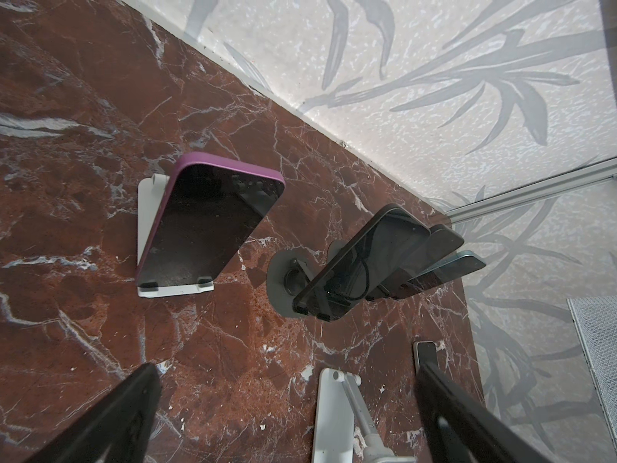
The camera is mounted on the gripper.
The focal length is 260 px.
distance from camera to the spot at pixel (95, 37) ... 25.2 cm.
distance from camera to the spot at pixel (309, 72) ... 41.9 cm.
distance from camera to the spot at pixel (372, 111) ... 49.4 cm.
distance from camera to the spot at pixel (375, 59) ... 40.5 cm.
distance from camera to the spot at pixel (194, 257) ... 20.3 cm.
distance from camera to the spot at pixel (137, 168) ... 24.9 cm.
